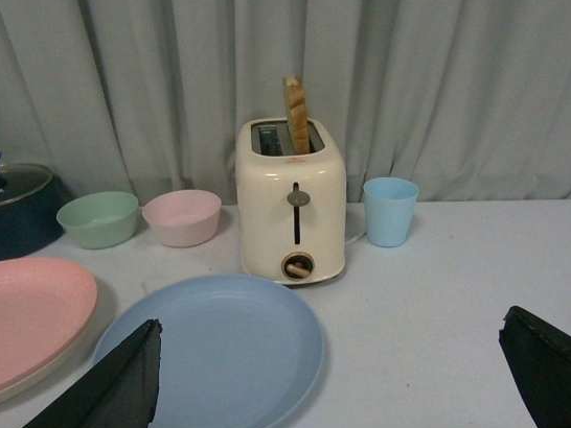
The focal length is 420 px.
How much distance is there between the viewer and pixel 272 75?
23.77 inches

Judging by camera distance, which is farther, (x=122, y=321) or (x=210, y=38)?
(x=210, y=38)

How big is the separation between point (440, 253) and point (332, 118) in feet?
0.827

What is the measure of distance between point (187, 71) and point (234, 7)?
106mm

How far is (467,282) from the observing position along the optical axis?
53.8cm

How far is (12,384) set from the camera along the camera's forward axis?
367 millimetres

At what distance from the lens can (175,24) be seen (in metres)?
0.564

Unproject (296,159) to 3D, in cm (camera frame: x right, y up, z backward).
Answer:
(1.2, 6.2, -47.5)

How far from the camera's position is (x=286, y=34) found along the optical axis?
1.892 feet

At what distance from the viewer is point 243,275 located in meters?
0.507

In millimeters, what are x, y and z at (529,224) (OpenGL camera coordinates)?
(387, -18, -659)

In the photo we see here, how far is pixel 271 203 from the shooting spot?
1.515 feet

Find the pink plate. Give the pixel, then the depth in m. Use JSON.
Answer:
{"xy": [8, 323], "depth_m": 0.470}

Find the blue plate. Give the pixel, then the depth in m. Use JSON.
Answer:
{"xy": [212, 358], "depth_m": 0.421}

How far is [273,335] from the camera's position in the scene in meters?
0.450

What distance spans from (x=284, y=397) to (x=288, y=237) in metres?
0.176

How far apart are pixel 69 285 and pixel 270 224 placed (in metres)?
0.271

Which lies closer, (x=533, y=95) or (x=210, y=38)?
(x=210, y=38)

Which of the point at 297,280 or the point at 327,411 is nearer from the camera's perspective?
the point at 327,411
